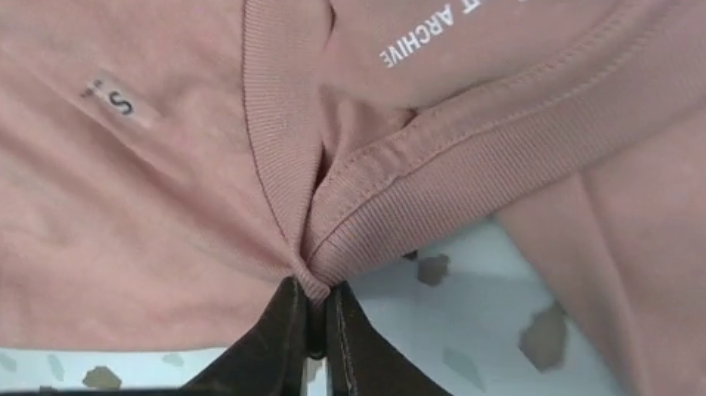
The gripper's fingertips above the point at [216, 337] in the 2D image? Yes.
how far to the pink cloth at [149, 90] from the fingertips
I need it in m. The fingertips are 0.073 metres from the pink cloth.
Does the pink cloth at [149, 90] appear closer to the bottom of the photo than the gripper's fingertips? No.
